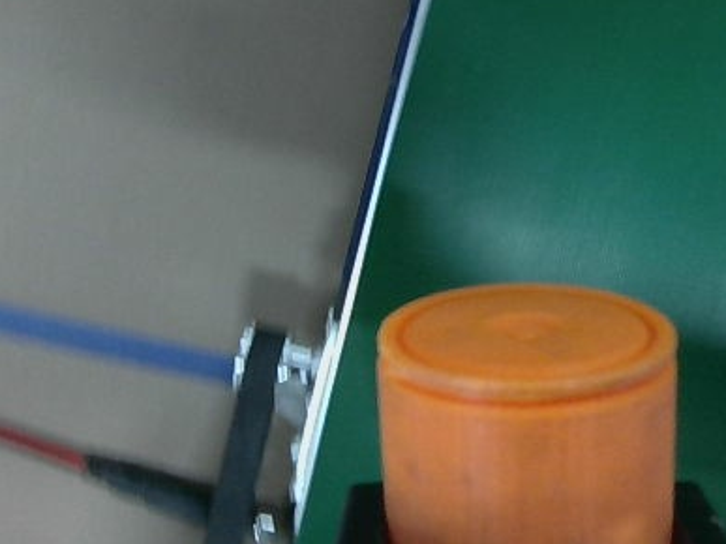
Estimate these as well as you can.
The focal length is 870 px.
Between the surface at (102,44) and the surface at (629,239), the lens is nearest to the surface at (629,239).
Between the surface at (426,332) and the surface at (0,6), the lens is nearest to the surface at (426,332).
Between the surface at (408,484) and the surface at (411,265), the lens is nearest to the surface at (408,484).
The z-distance from the camera to the surface at (528,169) is 22.0 cm.
As the crow flies, the surface at (0,6) to the surface at (408,484) is 22.9 cm.
